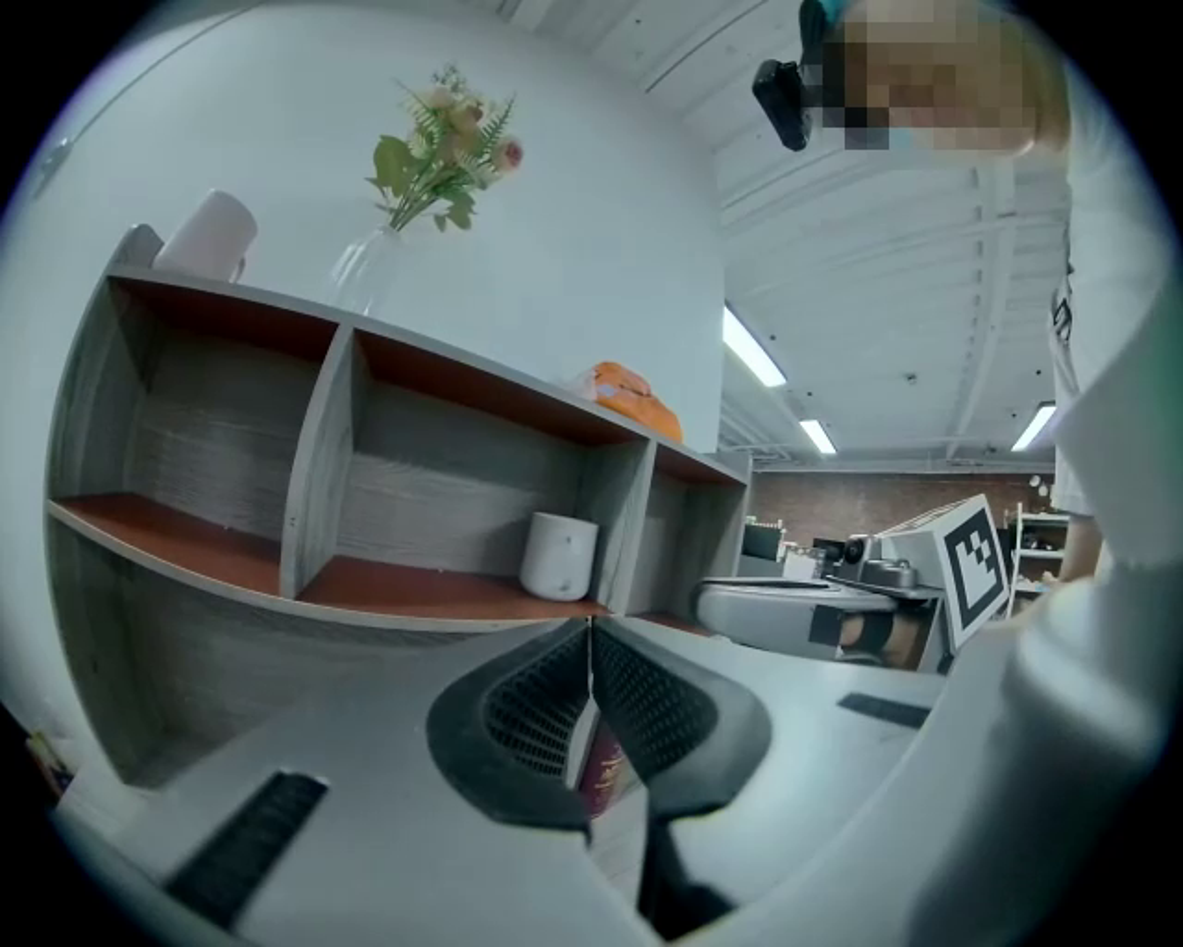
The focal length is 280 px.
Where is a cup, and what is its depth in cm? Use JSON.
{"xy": [561, 553], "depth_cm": 30.1}
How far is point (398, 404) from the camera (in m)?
0.282
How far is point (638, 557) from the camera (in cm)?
47.7
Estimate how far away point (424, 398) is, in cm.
29.9
